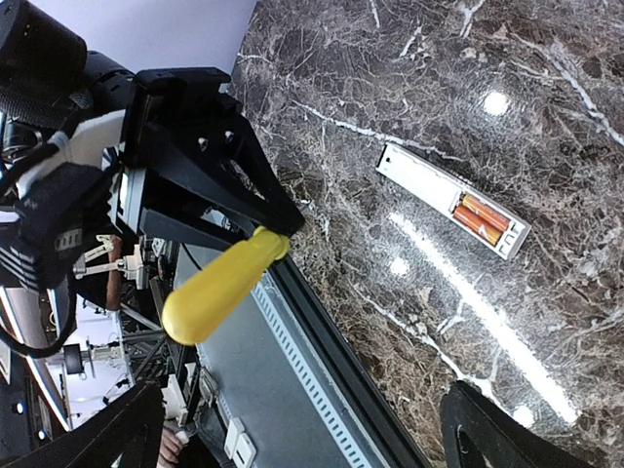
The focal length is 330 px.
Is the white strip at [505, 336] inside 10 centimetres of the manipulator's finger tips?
No.
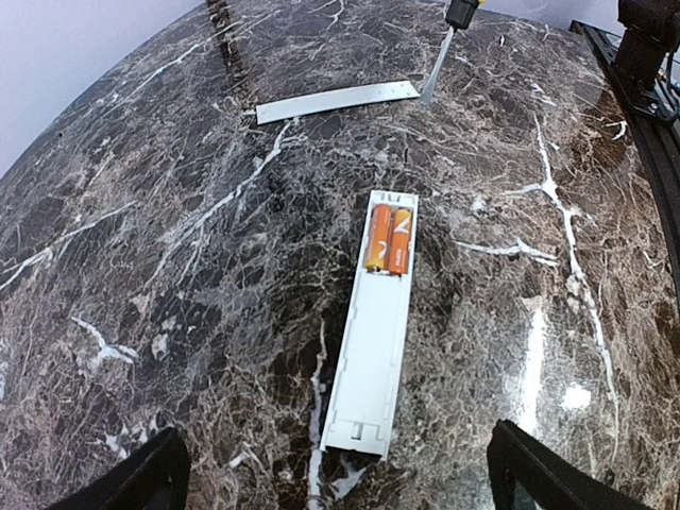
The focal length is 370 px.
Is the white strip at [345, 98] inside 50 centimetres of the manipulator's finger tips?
Yes.
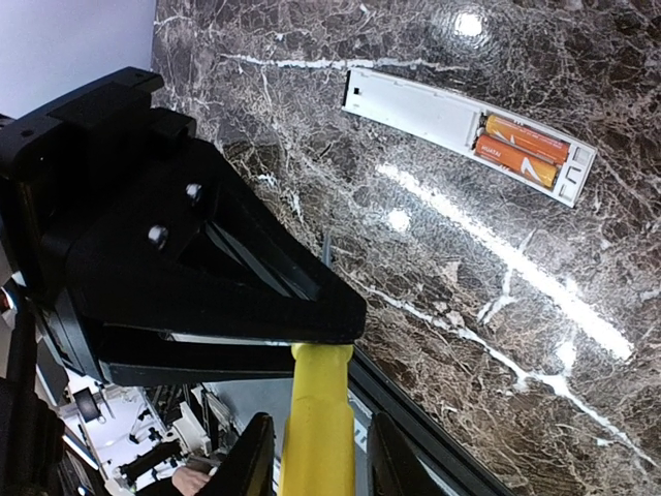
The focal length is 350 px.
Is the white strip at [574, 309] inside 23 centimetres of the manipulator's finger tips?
Yes.
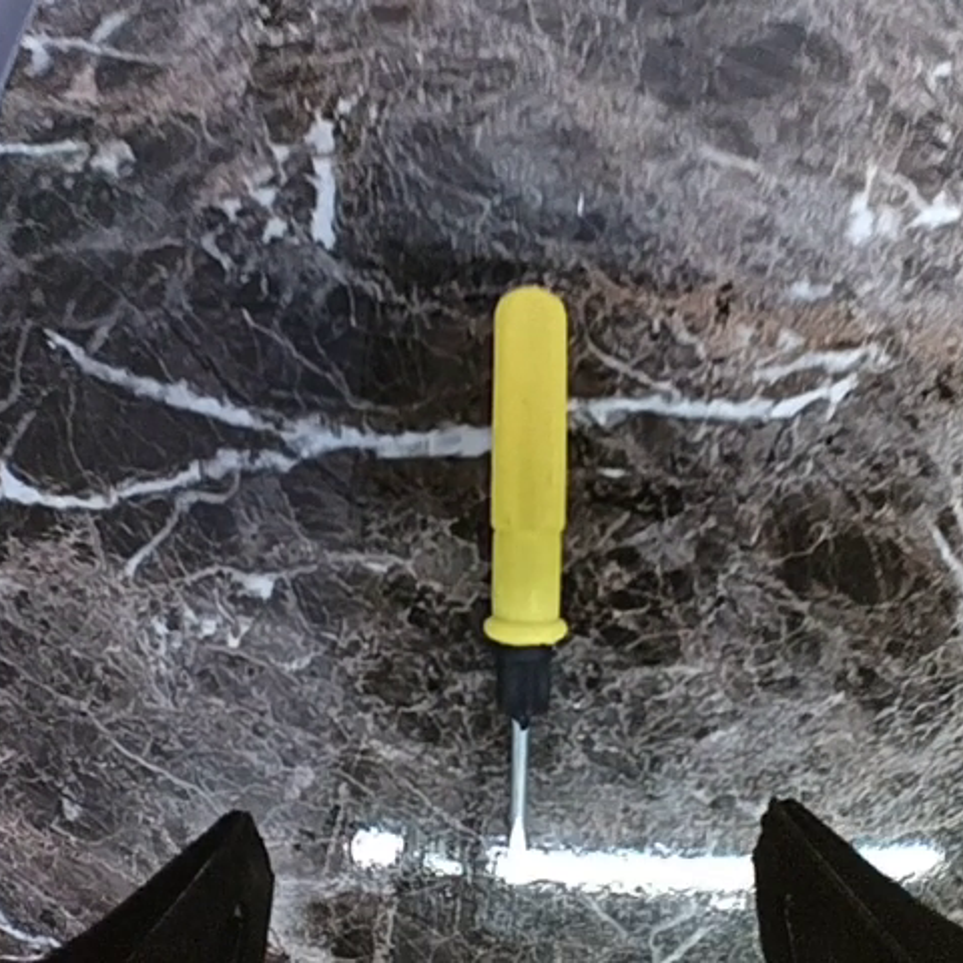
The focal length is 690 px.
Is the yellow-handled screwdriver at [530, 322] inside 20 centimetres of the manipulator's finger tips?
Yes.
